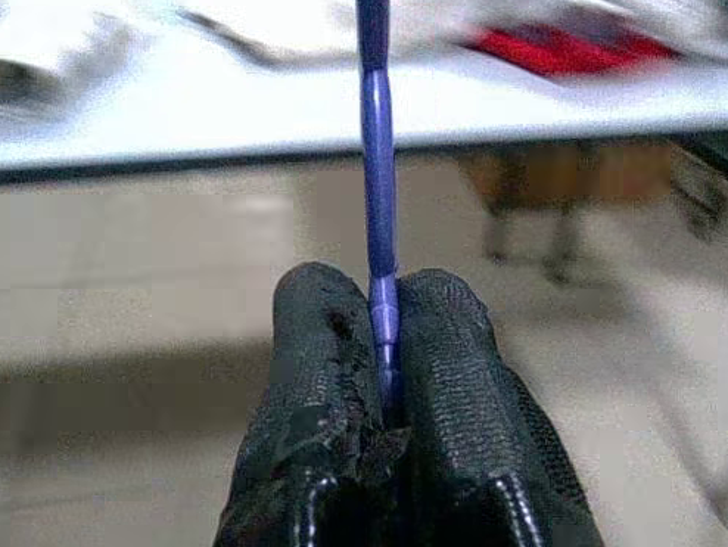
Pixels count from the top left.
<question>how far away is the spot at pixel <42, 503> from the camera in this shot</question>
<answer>911 mm.</answer>
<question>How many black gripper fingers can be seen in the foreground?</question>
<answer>Two black gripper fingers can be seen.</answer>
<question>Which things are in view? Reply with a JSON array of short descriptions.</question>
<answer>["black textured gripper fingers", "thin purple-blue rod-like object", "white tabletop", "blurry red object", "pale floor"]</answer>
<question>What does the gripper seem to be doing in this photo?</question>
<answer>It seems to be holding or moving a thin object pinched between its fingers.</answer>
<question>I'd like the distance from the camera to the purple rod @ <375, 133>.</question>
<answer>98 mm.</answer>
